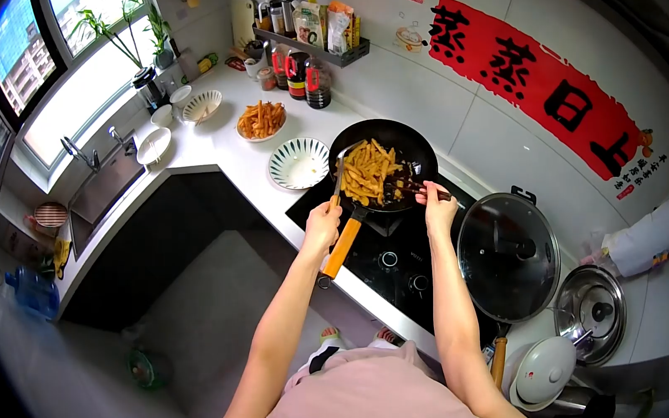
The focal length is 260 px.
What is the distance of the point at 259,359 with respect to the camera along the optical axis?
0.34 meters

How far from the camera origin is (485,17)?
38.2 centimetres

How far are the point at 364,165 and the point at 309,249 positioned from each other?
35.0 centimetres

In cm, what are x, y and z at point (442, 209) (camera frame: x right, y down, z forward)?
(21.3, 0.3, 47.7)

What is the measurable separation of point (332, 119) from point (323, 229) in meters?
0.63

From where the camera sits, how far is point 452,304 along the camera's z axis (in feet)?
1.29

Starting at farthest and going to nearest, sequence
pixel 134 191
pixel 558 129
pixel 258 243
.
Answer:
pixel 258 243
pixel 134 191
pixel 558 129

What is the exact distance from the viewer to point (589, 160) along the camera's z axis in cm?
39.4

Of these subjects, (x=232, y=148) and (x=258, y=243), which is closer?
(x=232, y=148)

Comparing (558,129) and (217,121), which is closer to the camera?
(558,129)

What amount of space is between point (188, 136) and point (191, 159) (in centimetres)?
14.0

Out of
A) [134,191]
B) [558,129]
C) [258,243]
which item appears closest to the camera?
[558,129]

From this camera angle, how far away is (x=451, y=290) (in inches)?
16.13

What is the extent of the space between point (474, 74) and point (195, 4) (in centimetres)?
129.1

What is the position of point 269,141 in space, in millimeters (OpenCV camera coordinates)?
(-244, -248, 918)

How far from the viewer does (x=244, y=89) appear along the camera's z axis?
1.07 m

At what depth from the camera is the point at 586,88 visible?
0.985ft

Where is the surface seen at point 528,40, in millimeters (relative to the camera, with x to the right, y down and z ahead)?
(418, -363, 346)

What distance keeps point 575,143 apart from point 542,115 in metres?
0.11

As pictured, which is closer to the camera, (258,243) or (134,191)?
(134,191)

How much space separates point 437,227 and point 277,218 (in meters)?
0.49

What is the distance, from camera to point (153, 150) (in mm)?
907

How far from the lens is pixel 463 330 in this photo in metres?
0.36
